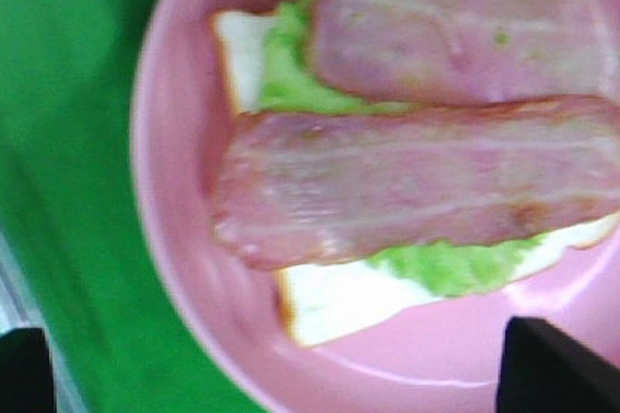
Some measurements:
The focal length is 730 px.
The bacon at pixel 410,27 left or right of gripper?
right
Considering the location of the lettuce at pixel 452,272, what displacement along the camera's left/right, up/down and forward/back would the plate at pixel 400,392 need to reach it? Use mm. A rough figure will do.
right: 14, up: 44, back: 19
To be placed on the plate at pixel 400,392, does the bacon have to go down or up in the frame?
down
